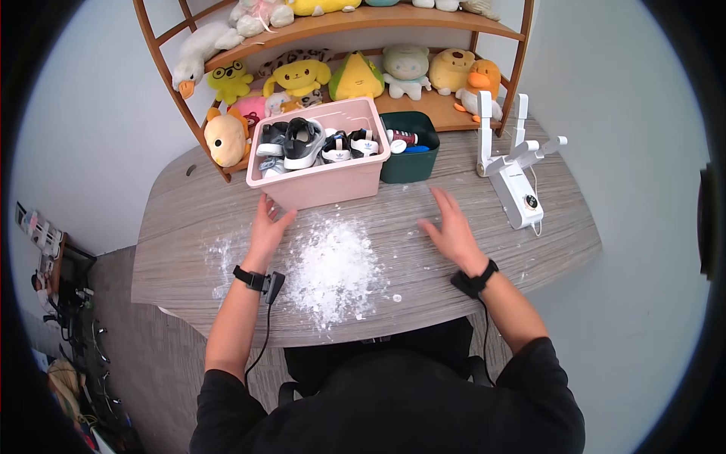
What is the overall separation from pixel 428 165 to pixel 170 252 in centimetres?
88.7

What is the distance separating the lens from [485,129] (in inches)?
21.83

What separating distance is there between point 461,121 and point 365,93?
1.125 feet

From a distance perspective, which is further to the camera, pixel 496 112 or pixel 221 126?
pixel 496 112

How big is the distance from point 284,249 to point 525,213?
651 mm

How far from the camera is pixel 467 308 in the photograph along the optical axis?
496mm

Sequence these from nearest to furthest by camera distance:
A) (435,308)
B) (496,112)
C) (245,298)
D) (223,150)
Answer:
(245,298), (435,308), (223,150), (496,112)

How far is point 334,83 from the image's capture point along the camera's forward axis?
2.288 feet

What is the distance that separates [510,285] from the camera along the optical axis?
0.375 m

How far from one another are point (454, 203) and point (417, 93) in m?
0.519

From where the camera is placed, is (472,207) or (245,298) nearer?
(245,298)

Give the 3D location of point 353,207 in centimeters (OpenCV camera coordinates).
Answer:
(-2.6, -4.2, 62.4)

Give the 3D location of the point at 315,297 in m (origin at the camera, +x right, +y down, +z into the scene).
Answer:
(-0.116, 0.178, 0.527)

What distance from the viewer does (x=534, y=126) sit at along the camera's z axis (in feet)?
2.537

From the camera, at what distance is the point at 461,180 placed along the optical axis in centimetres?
64.0

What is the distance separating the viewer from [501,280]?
37.7 cm

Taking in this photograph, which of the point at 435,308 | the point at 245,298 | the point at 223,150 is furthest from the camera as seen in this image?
the point at 223,150

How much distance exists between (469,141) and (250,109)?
76.4 cm

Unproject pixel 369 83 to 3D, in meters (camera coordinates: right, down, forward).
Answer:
(0.021, -0.471, 0.683)

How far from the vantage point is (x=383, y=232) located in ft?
1.924

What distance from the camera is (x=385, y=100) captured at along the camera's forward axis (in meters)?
0.751

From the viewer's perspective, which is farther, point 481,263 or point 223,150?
point 223,150

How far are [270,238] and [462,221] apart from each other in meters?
0.393
